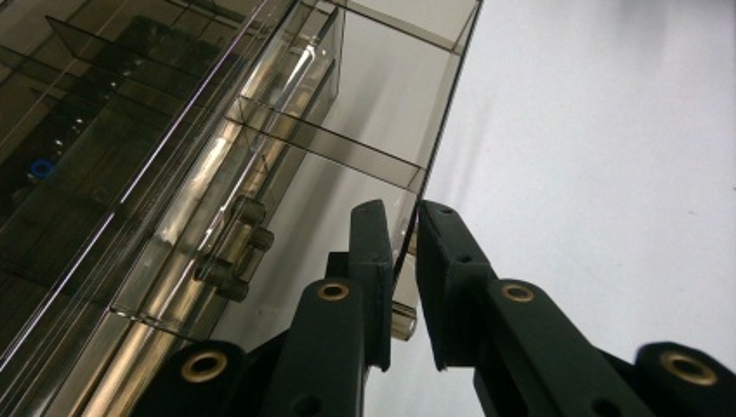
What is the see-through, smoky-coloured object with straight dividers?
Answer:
It looks like a clear plastic organizer or box with compartments.
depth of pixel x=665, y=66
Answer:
Pixel x=665, y=66 appears at a camera distance of 29 cm.
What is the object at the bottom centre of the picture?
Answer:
It is a black robot gripper with two fingers.
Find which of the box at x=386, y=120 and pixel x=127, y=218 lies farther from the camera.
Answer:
Between pixel x=127, y=218 and the box at x=386, y=120, the one that lies farther from the camera is the box at x=386, y=120.
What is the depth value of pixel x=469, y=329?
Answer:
Relative to the camera, pixel x=469, y=329 sits at a depth of 8 cm.
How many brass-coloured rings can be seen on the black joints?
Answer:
Four rings.
